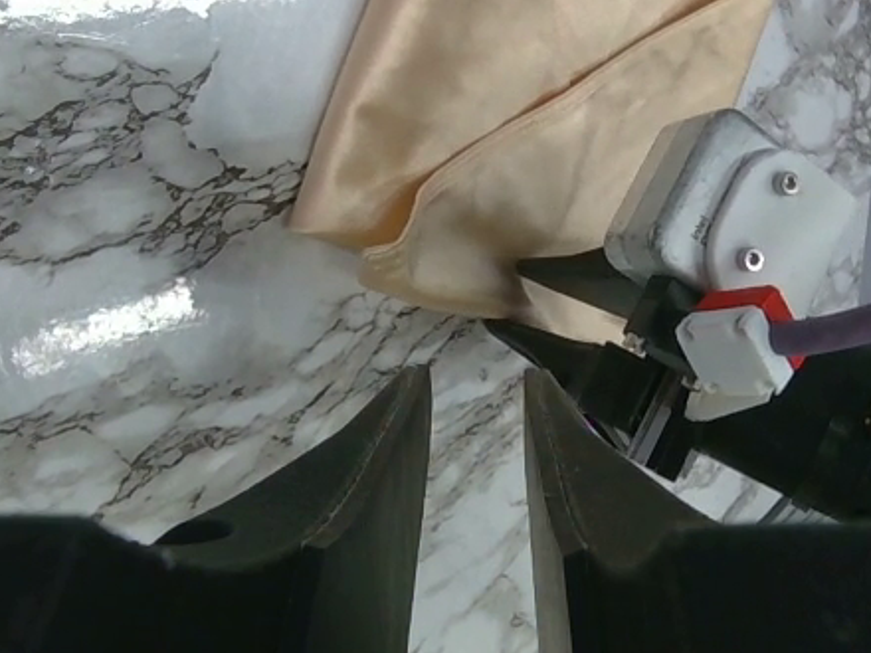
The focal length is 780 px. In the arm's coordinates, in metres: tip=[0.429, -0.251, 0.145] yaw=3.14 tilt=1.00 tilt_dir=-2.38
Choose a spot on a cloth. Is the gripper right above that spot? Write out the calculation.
Cloth: pixel (571, 0)
Where the gripper would land: (175, 280)
Error right in the image ≈ 0.179 m
Error up in the image ≈ 0.089 m
Image right, in the arm's axes = (cos(yaw), sin(yaw)) = (cos(3.14), sin(3.14)) = (-1.000, 0.002)
Image up, in the arm's axes = (-sin(yaw), cos(yaw)) = (-0.002, -1.000)
Move = error right * image right + error up * image up = 0.179 * (-1.000, 0.002) + 0.089 * (-0.002, -1.000) = (-0.179, -0.089) m
New position = tip + move = (0.429, -0.251) + (-0.179, -0.089) = (0.250, -0.340) m
Distance to move = sqrt((-0.179)^2 + (-0.089)^2) = 0.200 m
Lined up (within 0.02 m)? 0.200 >= 0.02, so no
